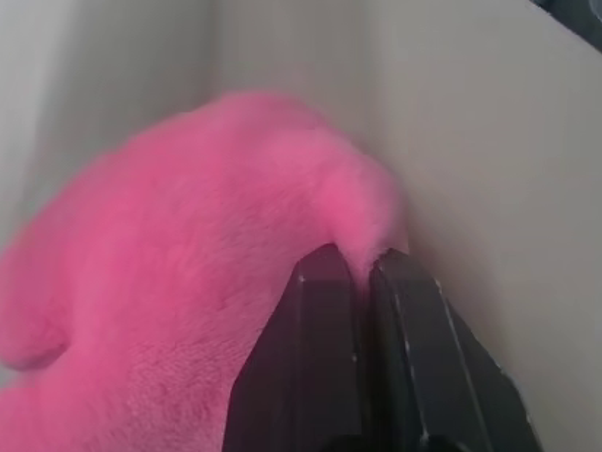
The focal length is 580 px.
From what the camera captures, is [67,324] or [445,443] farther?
[67,324]

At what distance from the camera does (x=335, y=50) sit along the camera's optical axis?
0.194m

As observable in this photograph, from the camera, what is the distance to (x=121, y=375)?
9.0cm

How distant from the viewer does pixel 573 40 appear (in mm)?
157

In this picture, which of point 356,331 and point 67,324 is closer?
point 356,331

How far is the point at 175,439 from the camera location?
8.8cm

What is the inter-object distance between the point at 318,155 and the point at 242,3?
0.145 m

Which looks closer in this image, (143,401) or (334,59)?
(143,401)

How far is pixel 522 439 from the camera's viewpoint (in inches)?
2.36

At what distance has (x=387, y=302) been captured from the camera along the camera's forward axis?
74 millimetres

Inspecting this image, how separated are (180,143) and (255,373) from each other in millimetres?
63

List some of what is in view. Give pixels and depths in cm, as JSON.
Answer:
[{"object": "plush", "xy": [168, 311], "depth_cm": 9.3}]

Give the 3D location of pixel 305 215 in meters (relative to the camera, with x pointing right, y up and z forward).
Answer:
(0.001, 0.002, 0.098)

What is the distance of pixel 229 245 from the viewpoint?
3.75 inches

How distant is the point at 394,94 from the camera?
17.5 cm

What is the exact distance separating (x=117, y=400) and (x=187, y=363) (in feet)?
0.040

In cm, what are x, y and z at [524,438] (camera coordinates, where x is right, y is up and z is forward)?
(2.4, -2.3, 6.0)

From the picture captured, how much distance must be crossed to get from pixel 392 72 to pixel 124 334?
121 millimetres
